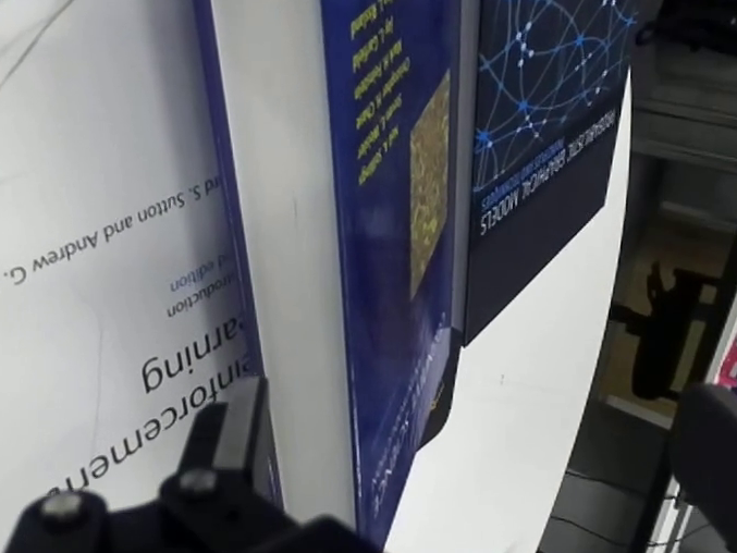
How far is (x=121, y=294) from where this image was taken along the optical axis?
0.728 feet

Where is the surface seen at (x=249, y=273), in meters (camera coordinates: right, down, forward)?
(-0.036, -0.001, 0.227)

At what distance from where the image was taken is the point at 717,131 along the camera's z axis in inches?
111.20

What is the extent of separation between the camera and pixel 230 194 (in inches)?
8.36

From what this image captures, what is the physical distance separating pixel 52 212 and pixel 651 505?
249.9 centimetres

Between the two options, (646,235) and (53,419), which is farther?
(646,235)

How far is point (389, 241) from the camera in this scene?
0.26 meters

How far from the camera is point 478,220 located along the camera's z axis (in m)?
0.39

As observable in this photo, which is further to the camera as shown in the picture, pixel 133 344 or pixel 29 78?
pixel 133 344

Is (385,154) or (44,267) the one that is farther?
(385,154)

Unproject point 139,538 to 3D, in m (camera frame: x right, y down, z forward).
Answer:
(-0.034, 0.038, 0.106)

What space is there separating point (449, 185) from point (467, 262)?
5.5cm

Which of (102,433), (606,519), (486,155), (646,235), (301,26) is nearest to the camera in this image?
(301,26)

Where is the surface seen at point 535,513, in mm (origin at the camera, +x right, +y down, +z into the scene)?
(200, 286, 901)

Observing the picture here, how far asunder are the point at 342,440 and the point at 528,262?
0.25 m

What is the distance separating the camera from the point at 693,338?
3.02 m

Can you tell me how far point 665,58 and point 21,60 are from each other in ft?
11.46

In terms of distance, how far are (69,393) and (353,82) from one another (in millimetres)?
122

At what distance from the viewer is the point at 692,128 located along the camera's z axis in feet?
9.48

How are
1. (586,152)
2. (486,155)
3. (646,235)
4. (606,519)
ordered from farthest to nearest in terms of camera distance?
(646,235), (606,519), (586,152), (486,155)

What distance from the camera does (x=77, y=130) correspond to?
0.19m

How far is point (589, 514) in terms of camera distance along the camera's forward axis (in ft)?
8.58

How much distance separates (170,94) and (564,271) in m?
0.55
